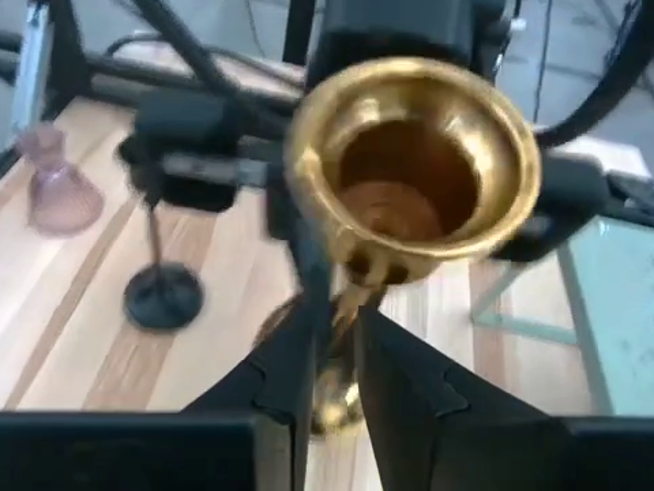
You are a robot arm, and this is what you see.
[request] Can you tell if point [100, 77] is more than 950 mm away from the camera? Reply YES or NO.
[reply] NO
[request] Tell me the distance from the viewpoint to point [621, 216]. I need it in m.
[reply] 0.557 m
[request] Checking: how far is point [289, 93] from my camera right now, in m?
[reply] 0.591 m
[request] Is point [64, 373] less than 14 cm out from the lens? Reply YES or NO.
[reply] NO
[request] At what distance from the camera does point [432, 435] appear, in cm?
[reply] 6.0 cm
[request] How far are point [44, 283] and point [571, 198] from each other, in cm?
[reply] 39.6 cm
